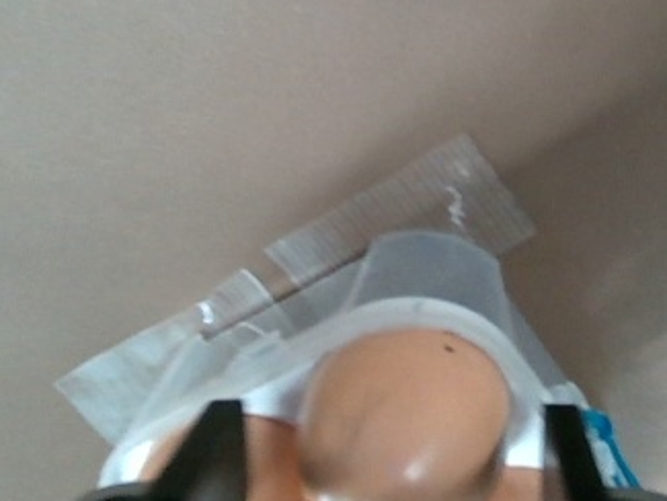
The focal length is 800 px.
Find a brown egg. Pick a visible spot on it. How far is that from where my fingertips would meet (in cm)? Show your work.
Where the fingertips would meet: at (398, 442), depth: about 16.4 cm
Brown egg: at (407, 407), depth: about 14.9 cm
Ahead = object depth - fingertip depth = 14.9 - 16.4 = -1.5 cm
Right of the fingertips: about 0.3 cm
Down from the fingertips: about -1.2 cm
Distance = sqrt(ahead^2 + right^2 + down^2) = sqrt((-1.5)^2 + 0.3^2 + (-1.2)^2) = 1.9 cm
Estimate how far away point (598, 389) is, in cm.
20.5
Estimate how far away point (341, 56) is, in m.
0.171
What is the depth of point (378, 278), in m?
0.171
